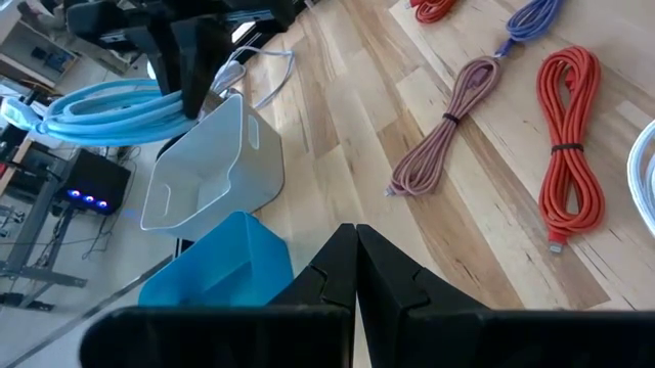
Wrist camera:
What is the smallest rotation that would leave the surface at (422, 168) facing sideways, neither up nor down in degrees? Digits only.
80
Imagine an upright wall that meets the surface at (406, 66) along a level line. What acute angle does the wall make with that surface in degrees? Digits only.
90
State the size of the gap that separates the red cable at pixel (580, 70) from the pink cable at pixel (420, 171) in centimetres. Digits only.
3.6
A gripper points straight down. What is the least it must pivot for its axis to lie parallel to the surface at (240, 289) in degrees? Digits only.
86
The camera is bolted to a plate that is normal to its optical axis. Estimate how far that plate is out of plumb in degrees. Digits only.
42
